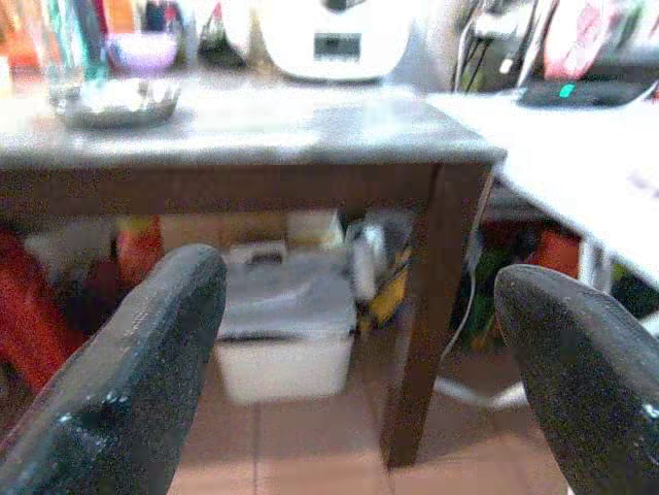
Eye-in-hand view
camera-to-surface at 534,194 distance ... 0.451 m
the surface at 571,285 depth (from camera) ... 0.083 m
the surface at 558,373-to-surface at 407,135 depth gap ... 0.430 m
